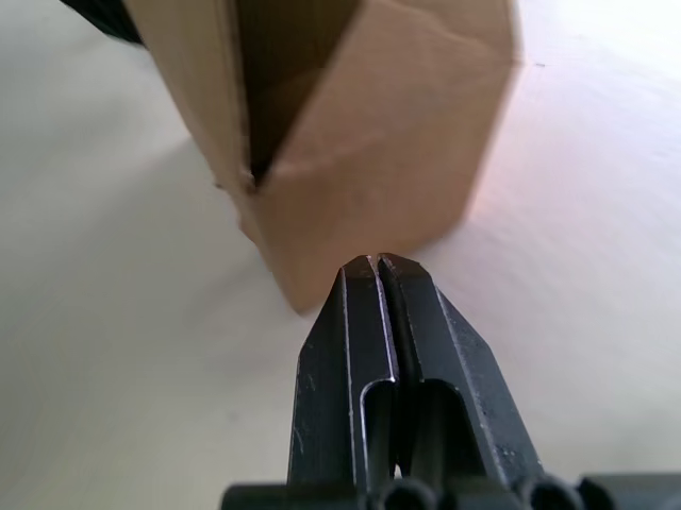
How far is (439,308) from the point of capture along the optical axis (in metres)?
0.073

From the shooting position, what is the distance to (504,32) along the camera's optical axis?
8.9 cm

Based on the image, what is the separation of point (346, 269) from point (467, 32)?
0.057 m

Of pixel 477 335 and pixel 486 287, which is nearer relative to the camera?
pixel 477 335

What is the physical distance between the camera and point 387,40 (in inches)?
3.37

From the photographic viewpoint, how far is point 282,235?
9.2 cm

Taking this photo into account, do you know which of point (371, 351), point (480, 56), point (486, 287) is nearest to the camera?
point (371, 351)

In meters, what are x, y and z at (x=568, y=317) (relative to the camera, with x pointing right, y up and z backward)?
(0.064, -0.018, -0.116)

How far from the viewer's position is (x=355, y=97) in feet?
0.278

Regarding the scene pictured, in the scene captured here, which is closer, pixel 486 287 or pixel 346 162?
pixel 346 162

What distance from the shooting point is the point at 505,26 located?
8.9 cm

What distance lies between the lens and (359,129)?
8.6 cm

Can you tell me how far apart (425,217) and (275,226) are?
5.2 centimetres

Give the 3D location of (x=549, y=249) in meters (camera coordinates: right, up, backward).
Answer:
(0.064, 0.001, -0.128)

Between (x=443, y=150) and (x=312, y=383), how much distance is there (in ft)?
0.220

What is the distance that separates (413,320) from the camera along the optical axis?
0.069 metres

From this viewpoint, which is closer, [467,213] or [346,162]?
[346,162]

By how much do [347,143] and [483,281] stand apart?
0.213ft

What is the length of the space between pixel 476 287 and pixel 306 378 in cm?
7.7

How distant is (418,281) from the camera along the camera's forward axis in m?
0.082

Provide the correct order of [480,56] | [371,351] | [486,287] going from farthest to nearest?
[486,287], [480,56], [371,351]

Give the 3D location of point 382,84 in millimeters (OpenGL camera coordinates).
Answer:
(9, 35, -86)

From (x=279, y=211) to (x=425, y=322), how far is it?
3.7 cm
